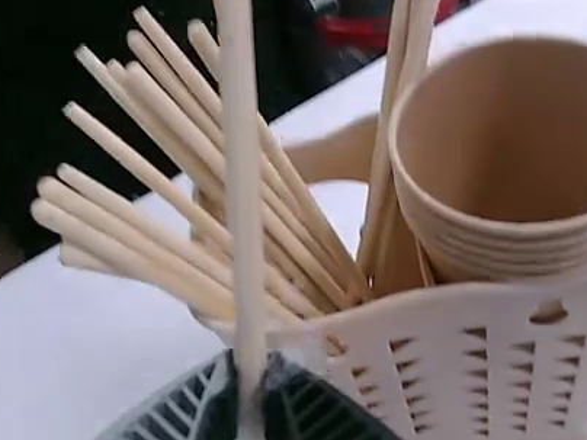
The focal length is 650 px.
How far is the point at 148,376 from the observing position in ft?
1.239

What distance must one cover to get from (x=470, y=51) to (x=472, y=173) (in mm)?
50

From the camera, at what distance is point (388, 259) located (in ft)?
0.780

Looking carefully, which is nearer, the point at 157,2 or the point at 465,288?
the point at 465,288

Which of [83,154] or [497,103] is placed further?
[83,154]

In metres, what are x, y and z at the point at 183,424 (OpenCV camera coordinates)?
(-0.018, 0.033, 0.105)

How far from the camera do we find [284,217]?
0.217m

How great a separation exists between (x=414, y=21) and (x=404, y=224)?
68 mm

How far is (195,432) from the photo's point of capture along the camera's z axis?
0.102m

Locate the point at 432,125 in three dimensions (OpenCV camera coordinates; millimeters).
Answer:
(45, -30, 214)

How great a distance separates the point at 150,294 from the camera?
414mm

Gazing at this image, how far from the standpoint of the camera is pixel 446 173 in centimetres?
23.2

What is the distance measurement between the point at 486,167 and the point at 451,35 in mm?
275

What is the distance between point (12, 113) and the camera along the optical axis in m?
0.608

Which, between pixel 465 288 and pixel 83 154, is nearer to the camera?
pixel 465 288

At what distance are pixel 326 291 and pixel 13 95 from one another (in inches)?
18.49

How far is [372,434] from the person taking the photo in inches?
4.03
